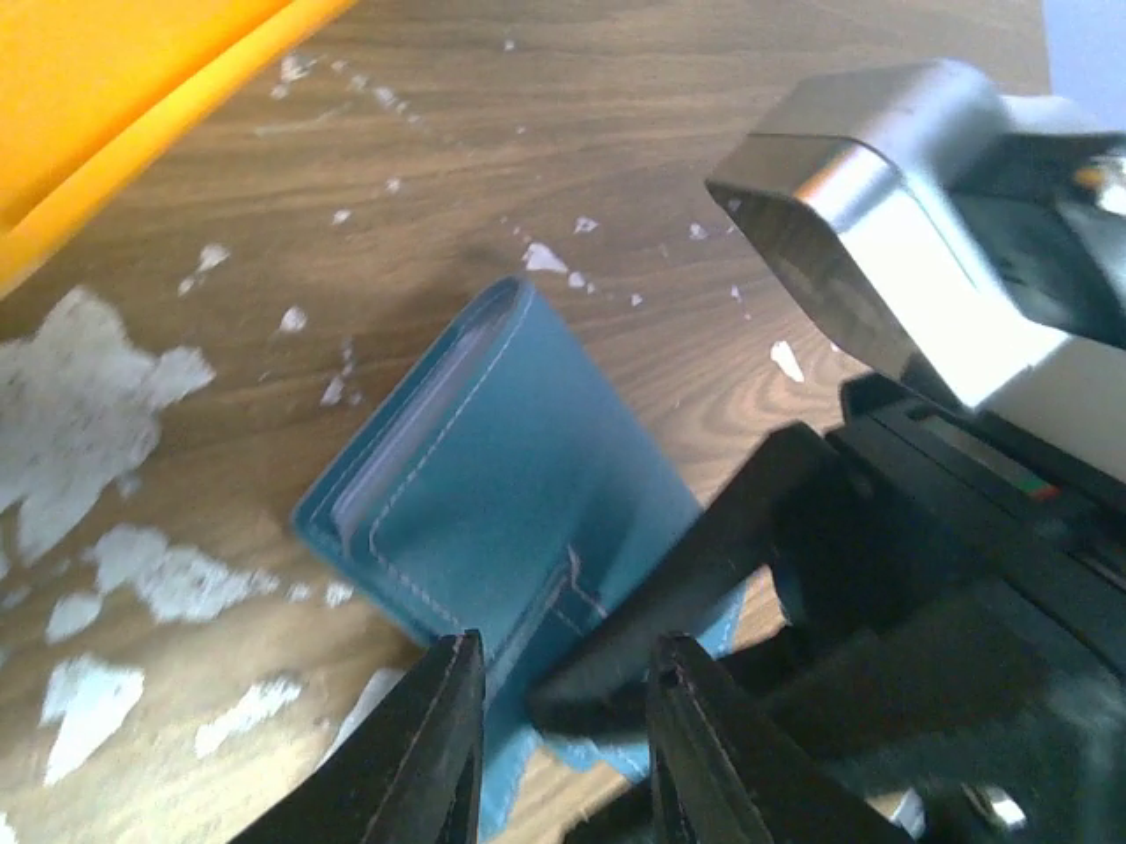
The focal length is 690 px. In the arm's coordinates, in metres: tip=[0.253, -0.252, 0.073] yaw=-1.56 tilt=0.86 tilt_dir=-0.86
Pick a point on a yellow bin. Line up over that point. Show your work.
Yellow bin: pixel (73, 118)
Going straight down, the gripper lands at: (362, 612)
Gap right in the image ≈ -0.055 m
Gap up in the image ≈ 0.073 m
Image right, in the arm's axes = (cos(yaw), sin(yaw)) = (cos(-1.56), sin(-1.56)) = (0.011, -1.000)
Image up, in the arm's axes = (-sin(yaw), cos(yaw)) = (1.000, 0.011)
Move = gap right × image right + gap up × image up = -0.055 × (0.011, -1.000) + 0.073 × (1.000, 0.011) = (0.072, 0.056) m
Target = tip + move = (0.253, -0.252) + (0.072, 0.056) = (0.325, -0.196) m
Distance to move = √(0.072² + 0.056²) = 0.091 m
Lined up to begin with (within 0.02 m)? 0.091 ≥ 0.02, so no
